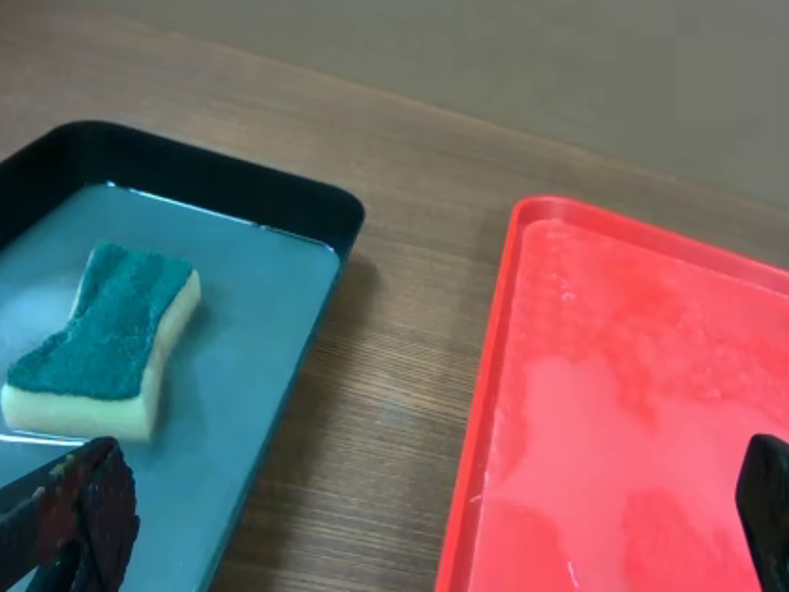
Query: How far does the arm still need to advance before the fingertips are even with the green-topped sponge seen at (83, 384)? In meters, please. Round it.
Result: Around 0.12 m forward.
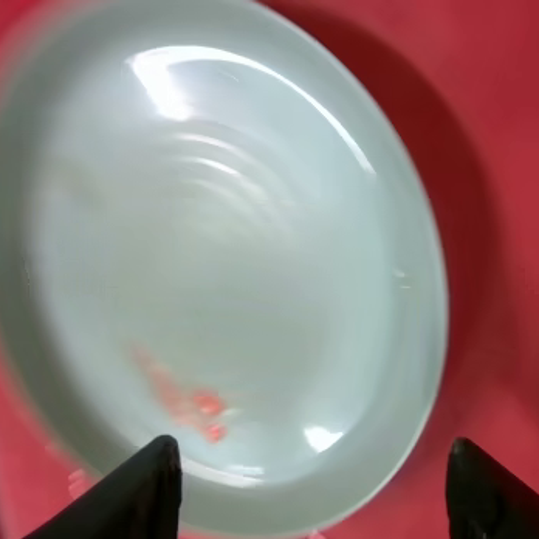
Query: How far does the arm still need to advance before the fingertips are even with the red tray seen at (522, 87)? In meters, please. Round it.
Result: Around 0.06 m forward.
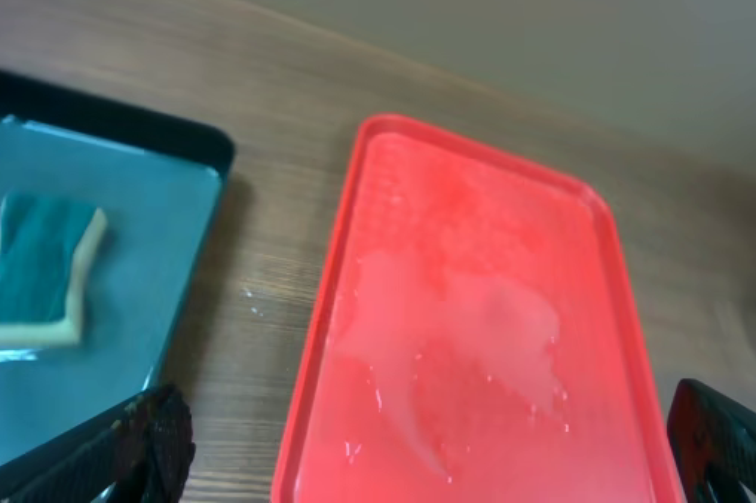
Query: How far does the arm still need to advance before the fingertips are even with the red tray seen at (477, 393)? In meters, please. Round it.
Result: Around 0.20 m forward.
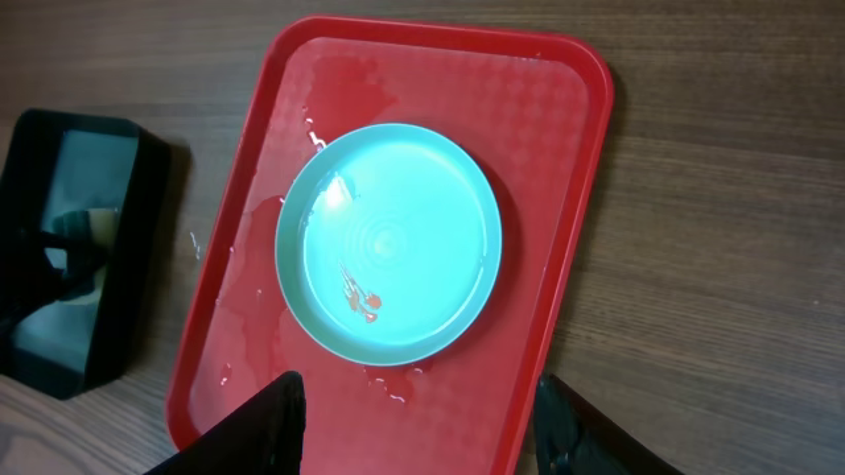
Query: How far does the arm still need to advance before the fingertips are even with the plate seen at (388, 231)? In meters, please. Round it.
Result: Around 0.24 m forward.
